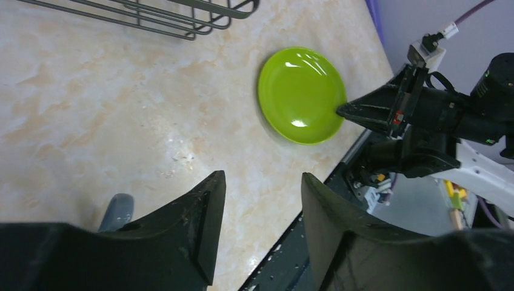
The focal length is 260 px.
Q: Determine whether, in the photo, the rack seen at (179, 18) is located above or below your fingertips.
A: above
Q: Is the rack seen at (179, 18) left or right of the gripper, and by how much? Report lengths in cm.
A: 9.7 cm to the left
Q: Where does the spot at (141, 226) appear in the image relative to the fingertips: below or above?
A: below
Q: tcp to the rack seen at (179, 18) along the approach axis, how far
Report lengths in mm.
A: 231 mm
